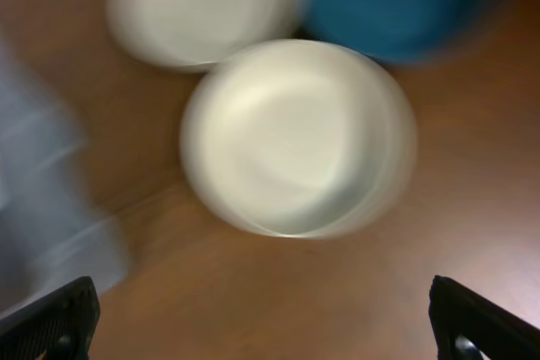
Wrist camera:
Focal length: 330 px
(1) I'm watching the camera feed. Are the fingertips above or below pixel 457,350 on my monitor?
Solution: Above
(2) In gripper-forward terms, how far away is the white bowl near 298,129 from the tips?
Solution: ~28.5 cm
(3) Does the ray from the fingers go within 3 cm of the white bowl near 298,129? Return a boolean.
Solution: False
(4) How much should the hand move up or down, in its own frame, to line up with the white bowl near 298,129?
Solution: Down by 3.5 cm
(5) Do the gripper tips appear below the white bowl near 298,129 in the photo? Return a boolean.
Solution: True
